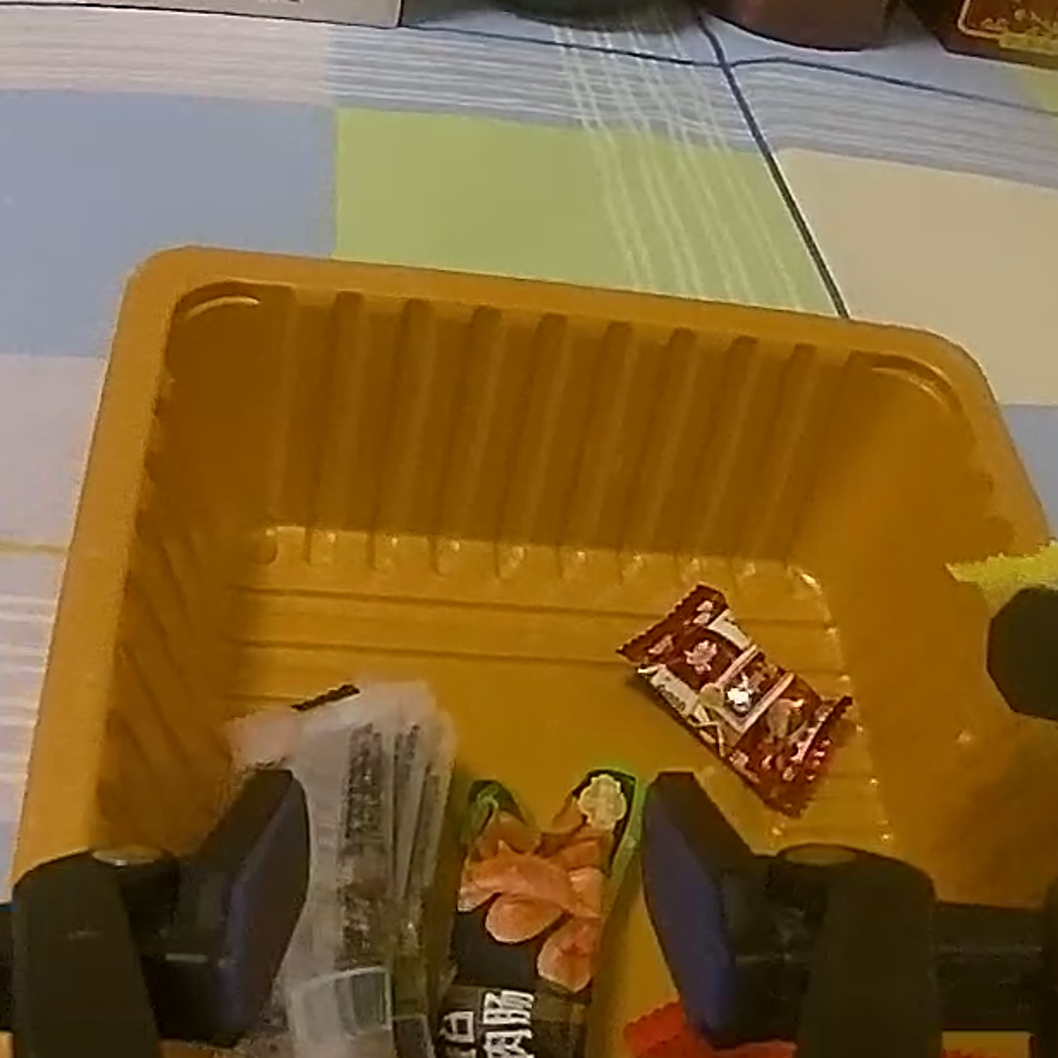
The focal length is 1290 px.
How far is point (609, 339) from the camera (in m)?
0.304
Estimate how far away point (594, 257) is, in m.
0.429
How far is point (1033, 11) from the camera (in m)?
0.577
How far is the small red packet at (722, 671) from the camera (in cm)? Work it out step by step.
True size: about 5.3 cm
Endpoints: (666, 618), (824, 766)
Size in pixels = sqrt((824 - 666)^2 + (766 - 618)^2) = 216 px
Distance from the camera = focal length * true size / size in pixels = 1290 * 5.3 / 216 = 31.7 cm
